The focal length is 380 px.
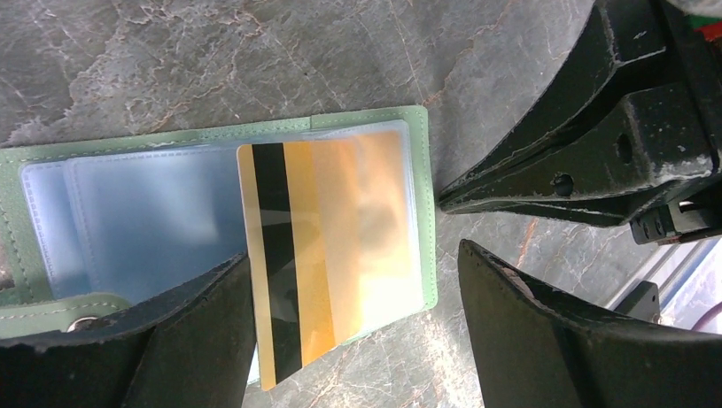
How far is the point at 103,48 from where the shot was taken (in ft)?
0.40

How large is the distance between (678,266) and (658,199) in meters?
0.37

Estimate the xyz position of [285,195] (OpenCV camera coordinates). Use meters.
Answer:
(-0.027, -0.003, 0.138)

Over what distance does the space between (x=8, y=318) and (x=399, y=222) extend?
0.14 meters

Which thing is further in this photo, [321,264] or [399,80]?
[399,80]

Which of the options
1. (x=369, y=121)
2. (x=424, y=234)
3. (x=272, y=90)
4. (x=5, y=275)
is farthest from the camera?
(x=424, y=234)

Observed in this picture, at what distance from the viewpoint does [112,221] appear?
127 millimetres

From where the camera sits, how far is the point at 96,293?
124 millimetres

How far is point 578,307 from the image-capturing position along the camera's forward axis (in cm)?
8.3

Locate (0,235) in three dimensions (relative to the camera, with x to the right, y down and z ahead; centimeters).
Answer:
(-10.7, 0.9, 11.4)

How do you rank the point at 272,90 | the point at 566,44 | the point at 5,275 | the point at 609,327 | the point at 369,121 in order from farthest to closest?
the point at 566,44, the point at 369,121, the point at 272,90, the point at 5,275, the point at 609,327

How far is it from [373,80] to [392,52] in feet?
0.06

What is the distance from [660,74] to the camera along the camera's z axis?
92 mm

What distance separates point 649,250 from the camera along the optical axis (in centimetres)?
34.4

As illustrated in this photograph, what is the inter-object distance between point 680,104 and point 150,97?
0.15 m

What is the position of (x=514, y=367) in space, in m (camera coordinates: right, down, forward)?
(0.037, 0.040, 0.092)

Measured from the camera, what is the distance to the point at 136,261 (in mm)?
132

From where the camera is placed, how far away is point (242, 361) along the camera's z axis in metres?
0.12

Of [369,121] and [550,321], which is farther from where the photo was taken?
[369,121]

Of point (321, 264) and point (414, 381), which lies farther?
point (414, 381)

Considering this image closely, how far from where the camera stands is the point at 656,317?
1.121 ft

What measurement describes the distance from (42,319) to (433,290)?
0.16 meters

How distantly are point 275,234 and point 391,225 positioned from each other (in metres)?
0.06
